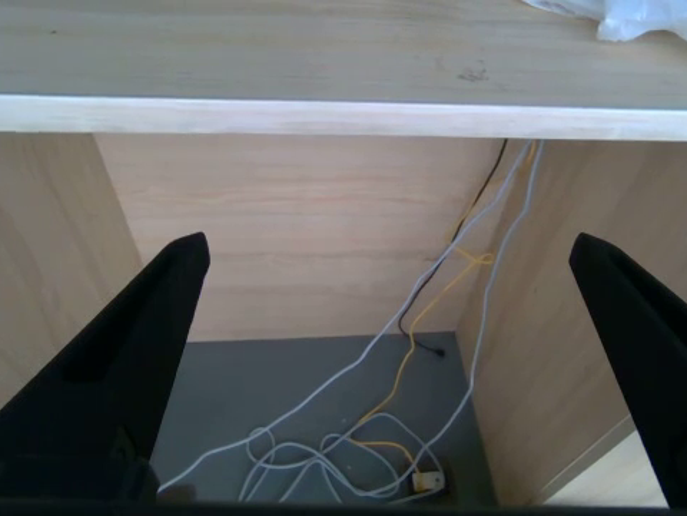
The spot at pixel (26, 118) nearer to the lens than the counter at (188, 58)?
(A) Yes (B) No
A

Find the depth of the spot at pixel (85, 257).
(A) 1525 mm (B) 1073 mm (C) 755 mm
C

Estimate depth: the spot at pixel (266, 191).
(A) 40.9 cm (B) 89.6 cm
B

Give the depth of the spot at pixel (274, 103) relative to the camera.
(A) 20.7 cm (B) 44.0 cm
A

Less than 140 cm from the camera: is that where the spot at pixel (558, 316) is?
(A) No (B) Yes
B

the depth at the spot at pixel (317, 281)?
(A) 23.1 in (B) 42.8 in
B

